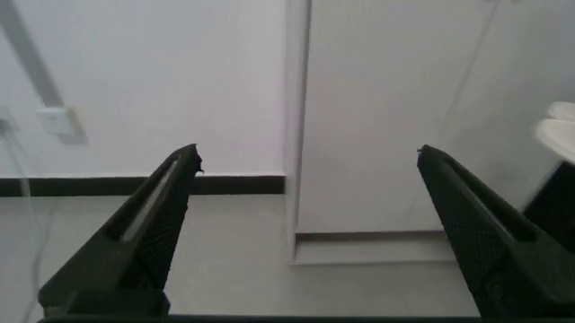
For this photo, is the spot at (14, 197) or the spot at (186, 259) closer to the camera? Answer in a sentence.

The closer one is the spot at (186, 259).

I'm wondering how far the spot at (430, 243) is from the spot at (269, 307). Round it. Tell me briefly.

Approximately 0.47 meters.

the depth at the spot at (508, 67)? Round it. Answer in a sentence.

I'd say 0.44 meters.

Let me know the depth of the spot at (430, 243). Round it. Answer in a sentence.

It's roughly 0.80 meters from the lens.

